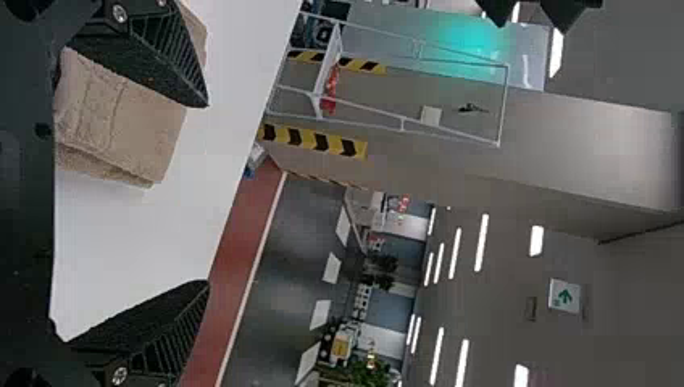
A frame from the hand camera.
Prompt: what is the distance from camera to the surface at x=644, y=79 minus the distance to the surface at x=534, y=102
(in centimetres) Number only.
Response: 43

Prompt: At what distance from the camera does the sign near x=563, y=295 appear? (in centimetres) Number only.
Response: 279

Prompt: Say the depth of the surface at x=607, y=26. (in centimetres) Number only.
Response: 346

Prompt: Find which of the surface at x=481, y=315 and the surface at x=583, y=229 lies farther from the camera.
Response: surface at x=481, y=315

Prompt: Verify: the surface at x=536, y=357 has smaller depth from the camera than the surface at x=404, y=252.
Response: yes

